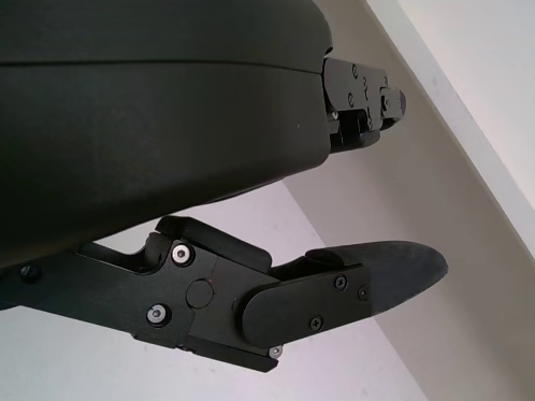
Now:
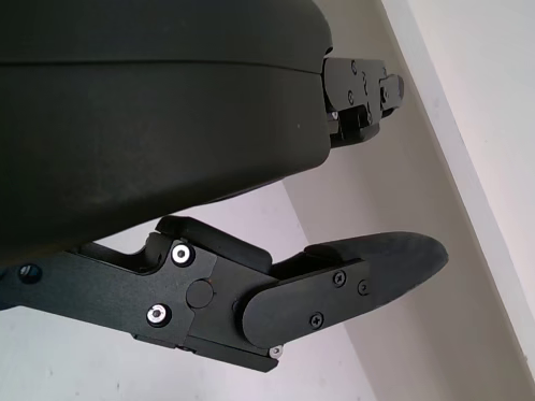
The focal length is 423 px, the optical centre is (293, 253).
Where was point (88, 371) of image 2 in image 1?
out of view
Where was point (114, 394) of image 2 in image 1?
out of view
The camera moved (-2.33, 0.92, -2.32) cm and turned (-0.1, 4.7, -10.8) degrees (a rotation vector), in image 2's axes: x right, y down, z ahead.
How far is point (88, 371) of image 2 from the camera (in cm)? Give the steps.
Same point in image 1: out of view, so can't triangulate
Depth by eye ~ 23.4 cm
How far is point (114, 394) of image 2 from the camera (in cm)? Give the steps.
Same point in image 1: out of view, so can't triangulate
Depth by eye ~ 24.5 cm
